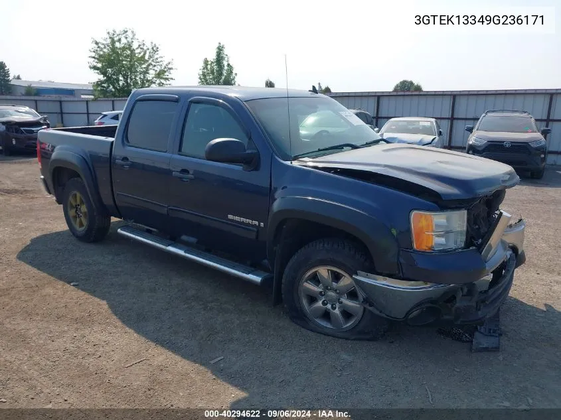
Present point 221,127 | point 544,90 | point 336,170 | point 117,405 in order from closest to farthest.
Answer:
point 117,405, point 336,170, point 221,127, point 544,90

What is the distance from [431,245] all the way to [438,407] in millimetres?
1004

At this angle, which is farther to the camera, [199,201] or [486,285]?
[199,201]

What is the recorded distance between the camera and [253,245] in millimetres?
4066

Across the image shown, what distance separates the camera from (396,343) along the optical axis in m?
3.65

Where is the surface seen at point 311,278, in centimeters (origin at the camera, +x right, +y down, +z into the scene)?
(24, 54, 369)

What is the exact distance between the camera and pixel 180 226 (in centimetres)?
469

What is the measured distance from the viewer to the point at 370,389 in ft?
10.0

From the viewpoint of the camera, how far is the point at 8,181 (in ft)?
34.8

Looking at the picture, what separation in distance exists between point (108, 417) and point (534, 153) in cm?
1170

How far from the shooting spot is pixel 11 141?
15.2m

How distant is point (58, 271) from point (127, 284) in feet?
3.04

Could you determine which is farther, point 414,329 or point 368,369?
point 414,329

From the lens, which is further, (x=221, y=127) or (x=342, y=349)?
(x=221, y=127)

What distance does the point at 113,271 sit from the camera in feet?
16.7

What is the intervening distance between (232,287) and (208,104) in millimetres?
1803

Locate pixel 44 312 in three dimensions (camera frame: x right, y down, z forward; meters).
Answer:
(-2.07, 0.90, 4.12)

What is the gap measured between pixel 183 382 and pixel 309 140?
86.7 inches

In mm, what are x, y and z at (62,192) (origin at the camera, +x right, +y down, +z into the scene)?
(-2879, -236, 6188)

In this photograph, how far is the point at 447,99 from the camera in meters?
18.1

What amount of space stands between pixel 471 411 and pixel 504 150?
10.4 m

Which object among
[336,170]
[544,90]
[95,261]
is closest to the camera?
[336,170]

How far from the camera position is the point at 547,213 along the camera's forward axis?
8086 mm
